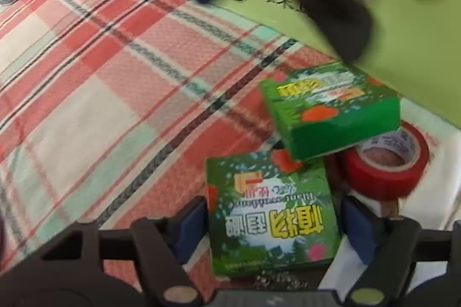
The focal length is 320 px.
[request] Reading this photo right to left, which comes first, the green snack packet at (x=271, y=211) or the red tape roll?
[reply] The red tape roll
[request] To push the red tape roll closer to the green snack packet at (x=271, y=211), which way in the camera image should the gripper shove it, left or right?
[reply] Left
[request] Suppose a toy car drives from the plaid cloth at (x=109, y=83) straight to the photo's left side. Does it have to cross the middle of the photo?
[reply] No
